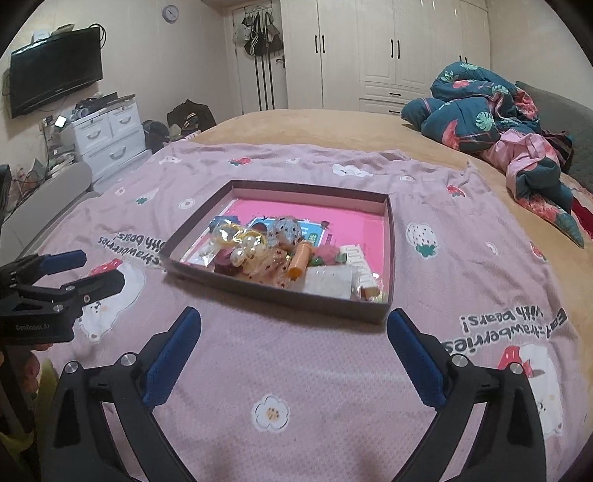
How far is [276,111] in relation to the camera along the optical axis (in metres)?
1.498

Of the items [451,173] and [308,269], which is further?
[451,173]

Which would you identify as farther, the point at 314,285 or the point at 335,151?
the point at 335,151

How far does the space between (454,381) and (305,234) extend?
30.9 centimetres

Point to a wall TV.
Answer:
(56, 83)

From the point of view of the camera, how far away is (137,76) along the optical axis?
133.8 cm

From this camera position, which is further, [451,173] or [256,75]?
[256,75]

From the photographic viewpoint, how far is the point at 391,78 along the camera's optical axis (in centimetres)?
189.0

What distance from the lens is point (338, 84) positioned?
2.087 m

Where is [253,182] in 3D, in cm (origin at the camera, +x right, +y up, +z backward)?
(-8.2, 11.3, -43.8)

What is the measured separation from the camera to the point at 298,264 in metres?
0.249

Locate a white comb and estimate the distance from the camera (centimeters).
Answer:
(359, 263), 25.8 centimeters

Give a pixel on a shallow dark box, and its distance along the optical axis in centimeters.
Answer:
(273, 297), 25.2 centimeters

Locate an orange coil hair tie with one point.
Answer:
(301, 259)

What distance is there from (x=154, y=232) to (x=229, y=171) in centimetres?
25.1

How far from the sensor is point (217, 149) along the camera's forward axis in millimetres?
702

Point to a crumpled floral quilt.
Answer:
(494, 118)

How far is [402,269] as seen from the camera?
0.937ft

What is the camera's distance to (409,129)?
106.1cm

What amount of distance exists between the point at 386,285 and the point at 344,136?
29.63 inches

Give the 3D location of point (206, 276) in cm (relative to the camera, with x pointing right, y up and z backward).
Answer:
(-10.9, -4.3, -26.7)

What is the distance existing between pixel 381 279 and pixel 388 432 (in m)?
0.186
